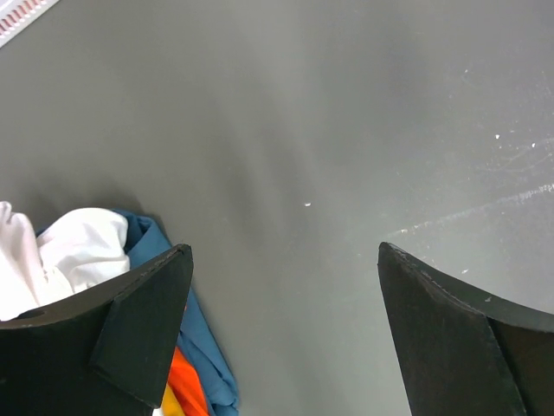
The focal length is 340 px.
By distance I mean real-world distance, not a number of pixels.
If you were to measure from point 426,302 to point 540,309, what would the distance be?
0.192 meters

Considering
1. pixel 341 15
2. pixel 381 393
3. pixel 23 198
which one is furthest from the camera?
pixel 23 198

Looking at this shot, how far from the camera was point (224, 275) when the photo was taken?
284 mm

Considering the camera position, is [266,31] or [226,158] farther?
[226,158]

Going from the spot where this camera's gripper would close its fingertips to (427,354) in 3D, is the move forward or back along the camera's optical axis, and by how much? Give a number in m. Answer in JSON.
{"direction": "back", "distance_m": 0.052}

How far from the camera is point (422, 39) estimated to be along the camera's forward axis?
0.676ft

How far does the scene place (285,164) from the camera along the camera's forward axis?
0.812 feet

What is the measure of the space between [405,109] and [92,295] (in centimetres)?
20.4

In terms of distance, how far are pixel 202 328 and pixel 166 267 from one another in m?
0.190

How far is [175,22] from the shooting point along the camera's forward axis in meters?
0.241

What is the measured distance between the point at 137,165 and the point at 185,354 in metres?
0.163

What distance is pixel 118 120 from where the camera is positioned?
272 mm

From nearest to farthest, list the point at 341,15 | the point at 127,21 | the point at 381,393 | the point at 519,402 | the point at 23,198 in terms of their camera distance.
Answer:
1. the point at 519,402
2. the point at 341,15
3. the point at 127,21
4. the point at 381,393
5. the point at 23,198

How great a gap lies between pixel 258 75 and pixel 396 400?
0.276 m

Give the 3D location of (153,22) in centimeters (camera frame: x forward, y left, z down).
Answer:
(24.5, 9.3, -13.6)

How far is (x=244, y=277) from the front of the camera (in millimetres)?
280

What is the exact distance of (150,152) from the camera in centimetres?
27.2

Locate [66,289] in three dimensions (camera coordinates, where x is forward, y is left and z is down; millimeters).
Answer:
(209, 134, 50)

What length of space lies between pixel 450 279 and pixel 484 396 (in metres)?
0.036

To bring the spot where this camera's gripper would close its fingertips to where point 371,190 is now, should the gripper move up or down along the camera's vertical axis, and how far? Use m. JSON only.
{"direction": "up", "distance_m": 0.032}

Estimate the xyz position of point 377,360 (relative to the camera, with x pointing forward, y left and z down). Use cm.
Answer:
(26.9, -7.7, 12.1)

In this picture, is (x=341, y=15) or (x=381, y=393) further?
(x=381, y=393)

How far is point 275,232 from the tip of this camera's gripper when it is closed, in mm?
114

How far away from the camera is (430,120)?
0.216 m

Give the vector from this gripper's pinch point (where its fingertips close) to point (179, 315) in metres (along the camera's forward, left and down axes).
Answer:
(-0.017, 0.041, 0.022)

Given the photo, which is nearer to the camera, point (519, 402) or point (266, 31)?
point (519, 402)

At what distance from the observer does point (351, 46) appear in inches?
8.54
